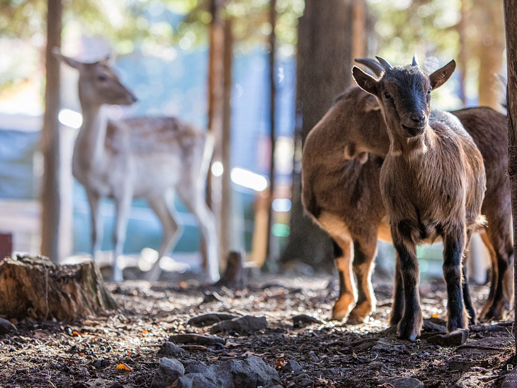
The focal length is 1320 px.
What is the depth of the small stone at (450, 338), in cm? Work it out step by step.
Edges: (427, 341), (469, 331)
Real size ≈ 28.2 cm
Size in the image = √((469 - 427)² + (341 - 331)²) = 43 px
Depth = focal length × real size / size in the image = 1320 × 28.2 / 43 = 865.7 cm
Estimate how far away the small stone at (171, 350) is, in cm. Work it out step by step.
Edges: (158, 350), (185, 352)
Real size ≈ 18.4 cm
Size in the image = √((185 - 158)² + (352 - 350)²) = 27 px
Depth = focal length × real size / size in the image = 1320 × 18.4 / 27 = 899.6 cm
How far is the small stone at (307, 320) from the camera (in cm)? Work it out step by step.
Edges: (293, 325), (323, 321)
Real size ≈ 24.9 cm
Size in the image = √((323 - 293)² + (325 - 321)²) = 30 px
Depth = focal length × real size / size in the image = 1320 × 24.9 / 30 = 1095.6 cm
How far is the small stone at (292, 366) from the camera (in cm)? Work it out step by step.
Edges: (282, 366), (303, 368)
Real size ≈ 12.2 cm
Size in the image = √((303 - 282)² + (368 - 366)²) = 21 px
Depth = focal length × real size / size in the image = 1320 × 12.2 / 21 = 766.9 cm
